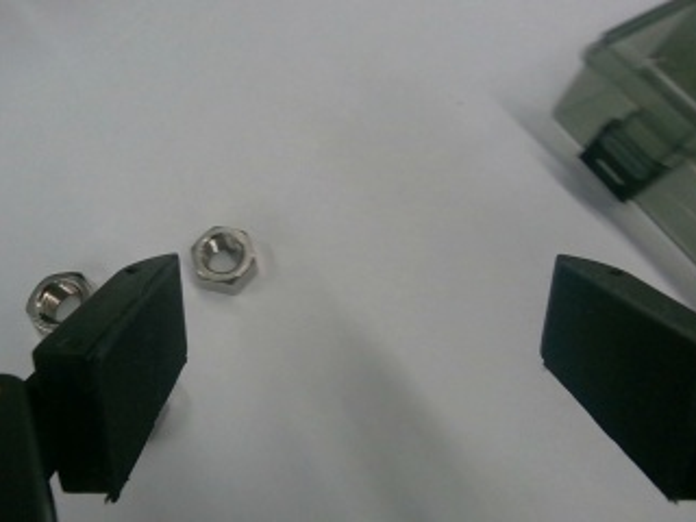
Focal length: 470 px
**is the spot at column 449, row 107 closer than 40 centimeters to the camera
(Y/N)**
Y.

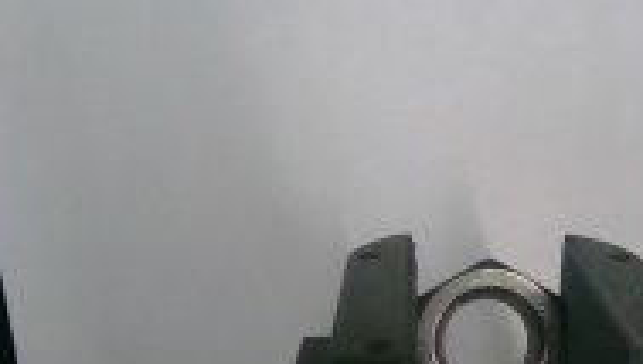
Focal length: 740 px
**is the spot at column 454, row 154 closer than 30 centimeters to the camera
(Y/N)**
Y.

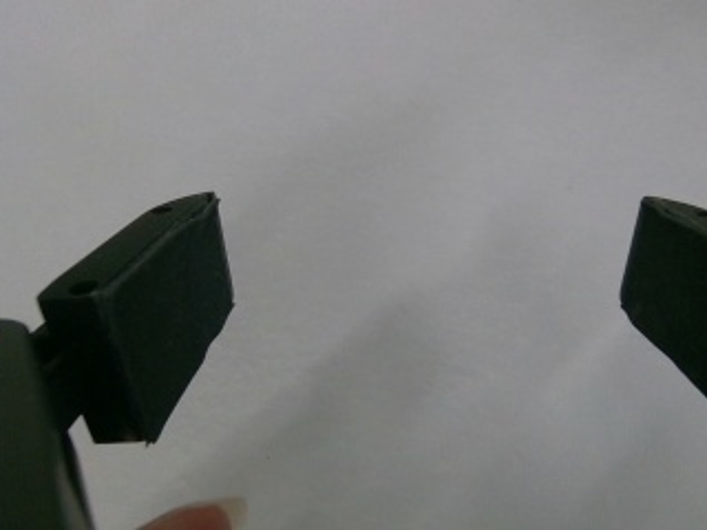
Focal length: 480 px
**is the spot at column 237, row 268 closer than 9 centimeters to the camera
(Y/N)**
N.

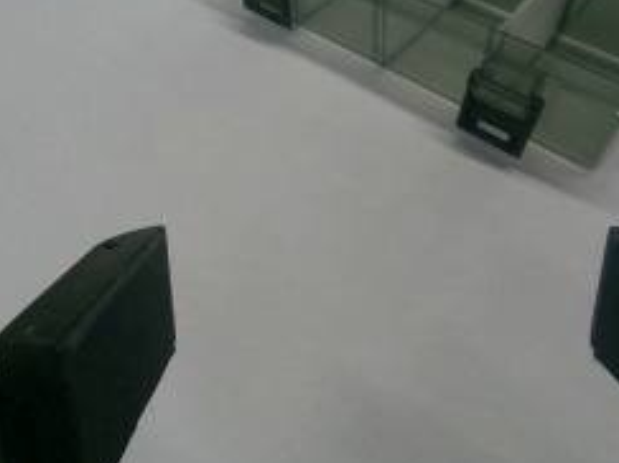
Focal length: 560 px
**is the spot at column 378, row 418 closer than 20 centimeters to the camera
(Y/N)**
Y.

